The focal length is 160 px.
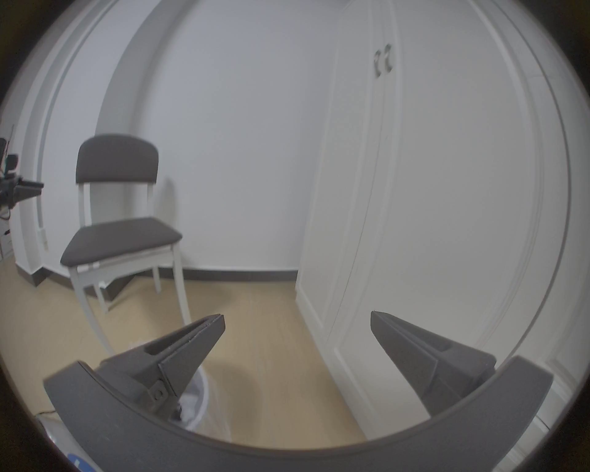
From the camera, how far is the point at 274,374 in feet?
1.541

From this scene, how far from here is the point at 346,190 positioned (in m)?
0.483

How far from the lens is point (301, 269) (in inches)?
32.15

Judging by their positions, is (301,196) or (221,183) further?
(301,196)

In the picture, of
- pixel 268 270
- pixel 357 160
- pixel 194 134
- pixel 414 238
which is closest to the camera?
pixel 414 238

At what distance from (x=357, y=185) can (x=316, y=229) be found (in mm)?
292

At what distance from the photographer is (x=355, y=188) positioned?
0.440 m

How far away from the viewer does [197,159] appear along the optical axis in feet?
2.327

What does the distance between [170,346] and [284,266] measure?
1.021m

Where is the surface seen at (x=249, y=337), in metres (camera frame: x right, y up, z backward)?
(-0.203, -0.439, -0.614)

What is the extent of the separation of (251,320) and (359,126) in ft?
2.982

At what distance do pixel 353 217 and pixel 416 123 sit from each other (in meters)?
0.287

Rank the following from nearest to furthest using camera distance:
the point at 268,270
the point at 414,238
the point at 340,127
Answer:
the point at 414,238, the point at 340,127, the point at 268,270

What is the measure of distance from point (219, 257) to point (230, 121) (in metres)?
0.770

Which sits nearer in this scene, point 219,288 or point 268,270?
point 219,288

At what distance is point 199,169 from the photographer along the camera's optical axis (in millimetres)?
729

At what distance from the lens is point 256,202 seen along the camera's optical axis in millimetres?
874

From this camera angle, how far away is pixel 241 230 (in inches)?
35.32

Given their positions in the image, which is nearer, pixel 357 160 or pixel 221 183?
pixel 357 160

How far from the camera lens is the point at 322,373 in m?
0.492

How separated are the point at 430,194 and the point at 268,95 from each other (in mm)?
938

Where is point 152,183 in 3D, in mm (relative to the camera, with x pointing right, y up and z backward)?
(-674, 253, -570)

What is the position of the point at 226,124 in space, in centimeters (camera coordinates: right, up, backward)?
(-36.7, 59.7, -69.2)
